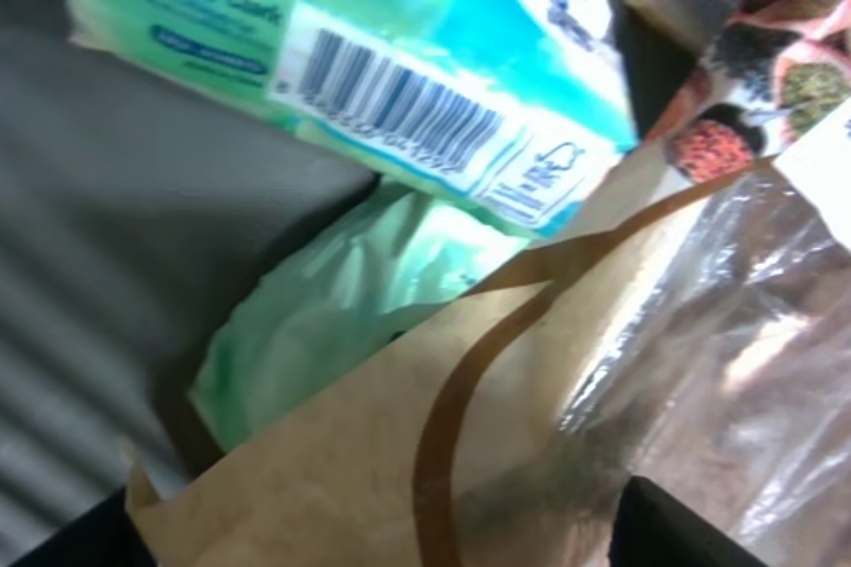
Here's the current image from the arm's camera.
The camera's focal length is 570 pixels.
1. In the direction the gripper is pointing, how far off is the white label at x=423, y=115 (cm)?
1.2 cm
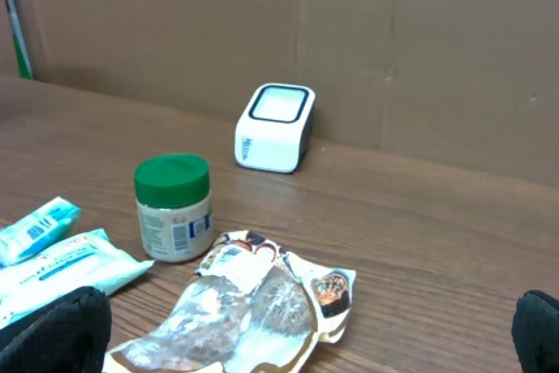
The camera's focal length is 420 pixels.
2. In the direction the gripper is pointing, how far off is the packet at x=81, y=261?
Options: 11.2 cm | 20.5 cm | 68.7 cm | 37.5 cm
20.5 cm
